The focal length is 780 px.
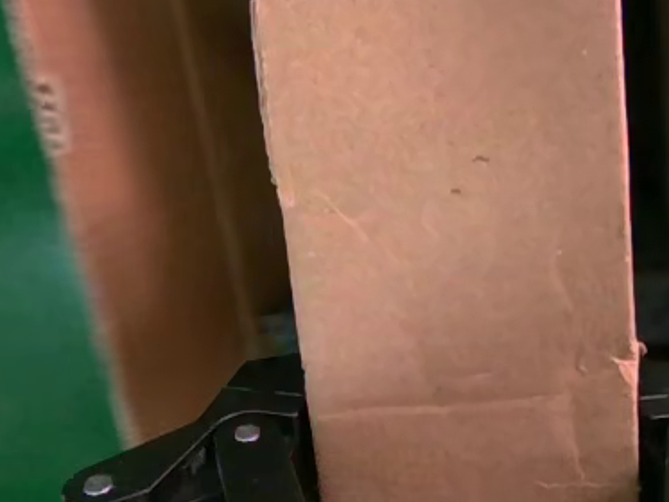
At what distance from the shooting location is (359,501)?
13.0 centimetres

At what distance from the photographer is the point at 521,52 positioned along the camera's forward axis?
0.114 metres

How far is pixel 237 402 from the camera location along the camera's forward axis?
137 millimetres

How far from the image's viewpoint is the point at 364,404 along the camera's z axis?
127 millimetres

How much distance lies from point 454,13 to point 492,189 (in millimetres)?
26

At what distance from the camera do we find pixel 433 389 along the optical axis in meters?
0.124

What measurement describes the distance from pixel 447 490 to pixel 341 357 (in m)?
0.029

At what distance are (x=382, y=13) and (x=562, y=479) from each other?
0.256 feet

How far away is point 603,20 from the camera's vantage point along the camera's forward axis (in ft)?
0.363

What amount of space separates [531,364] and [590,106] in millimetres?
40

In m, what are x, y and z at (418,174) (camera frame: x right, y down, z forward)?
(0.013, -0.011, 0.119)

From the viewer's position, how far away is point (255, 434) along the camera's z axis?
0.407 ft

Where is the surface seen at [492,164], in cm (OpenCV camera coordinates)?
(2.4, -1.3, 11.7)

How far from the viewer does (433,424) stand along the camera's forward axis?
0.409 ft

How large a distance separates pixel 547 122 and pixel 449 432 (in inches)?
2.02

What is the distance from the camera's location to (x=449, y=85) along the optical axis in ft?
0.381

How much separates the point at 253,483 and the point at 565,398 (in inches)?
1.97

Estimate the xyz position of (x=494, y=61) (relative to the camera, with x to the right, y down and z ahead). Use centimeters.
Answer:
(2.3, -2.7, 11.5)
